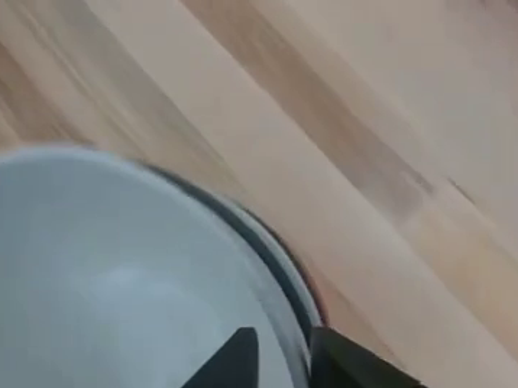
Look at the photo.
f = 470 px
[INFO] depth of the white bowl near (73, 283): 18 cm
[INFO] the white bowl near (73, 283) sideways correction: 7 cm left
